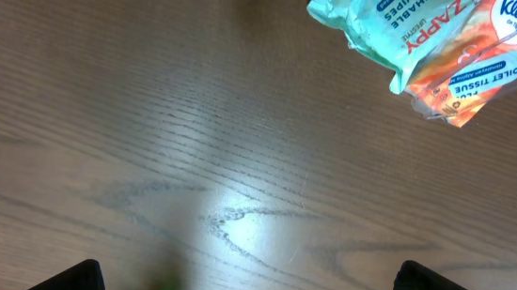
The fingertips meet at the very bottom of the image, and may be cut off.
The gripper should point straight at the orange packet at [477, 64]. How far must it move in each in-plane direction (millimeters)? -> Right by 140 mm; up by 49 mm.
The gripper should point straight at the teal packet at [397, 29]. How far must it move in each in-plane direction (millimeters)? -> Right by 85 mm; up by 68 mm.
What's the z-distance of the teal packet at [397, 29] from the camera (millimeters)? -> About 171 mm.
